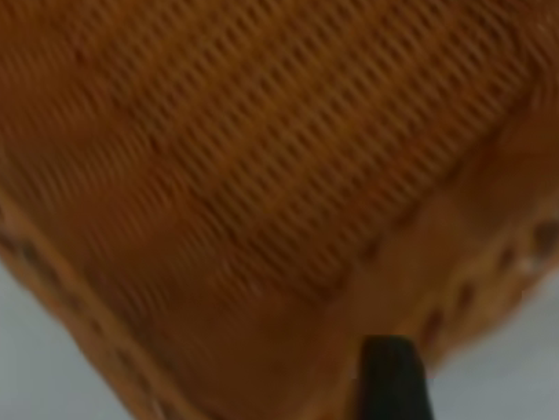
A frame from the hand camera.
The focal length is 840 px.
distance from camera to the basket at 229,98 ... 31 cm
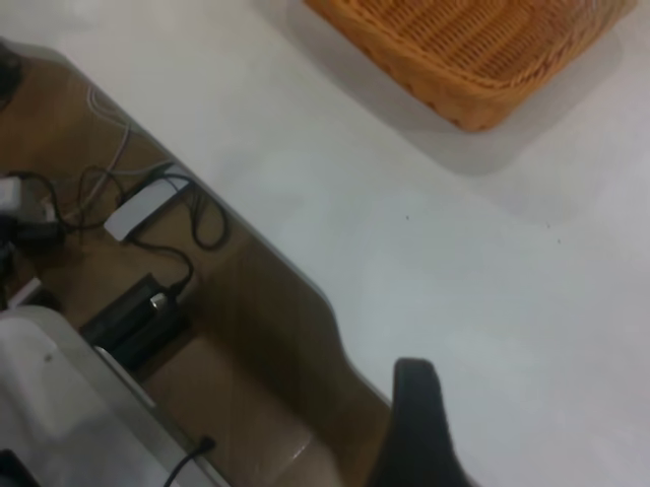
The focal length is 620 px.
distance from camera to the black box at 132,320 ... 121 cm
